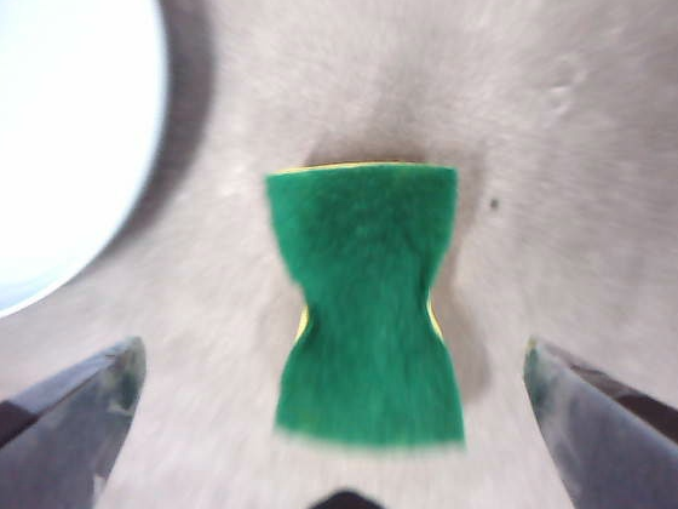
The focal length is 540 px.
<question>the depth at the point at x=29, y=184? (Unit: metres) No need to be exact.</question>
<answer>0.24m</answer>
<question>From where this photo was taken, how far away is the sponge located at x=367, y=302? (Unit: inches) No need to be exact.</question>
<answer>8in</answer>
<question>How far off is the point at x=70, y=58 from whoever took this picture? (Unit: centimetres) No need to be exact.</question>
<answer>23cm</answer>
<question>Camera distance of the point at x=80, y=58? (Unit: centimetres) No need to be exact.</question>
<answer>23cm</answer>
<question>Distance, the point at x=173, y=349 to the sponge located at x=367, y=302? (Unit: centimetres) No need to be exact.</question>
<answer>10cm</answer>
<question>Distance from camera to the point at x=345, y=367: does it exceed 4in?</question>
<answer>yes</answer>
